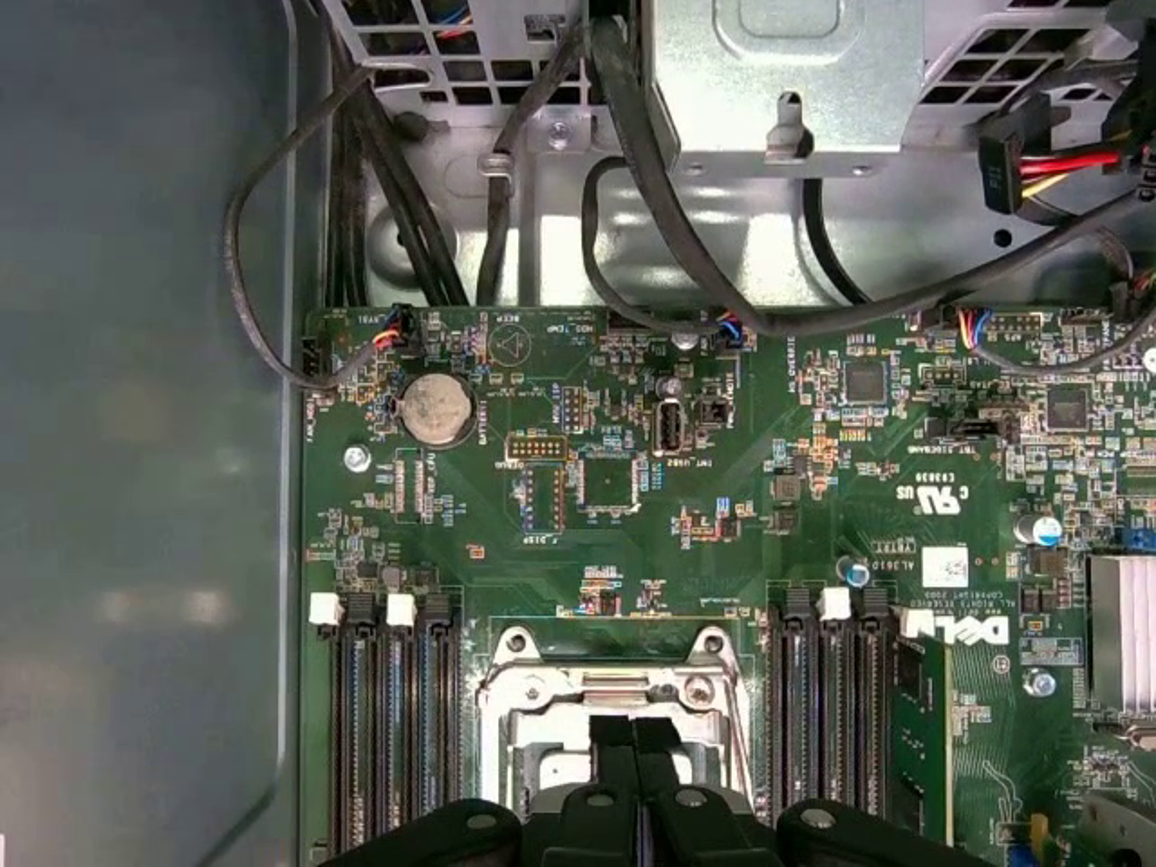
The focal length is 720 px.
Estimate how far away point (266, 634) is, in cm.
19.0
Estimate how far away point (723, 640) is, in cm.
20.2
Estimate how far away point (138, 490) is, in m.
0.14
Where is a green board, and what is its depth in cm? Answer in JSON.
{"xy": [876, 447], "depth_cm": 20.5}
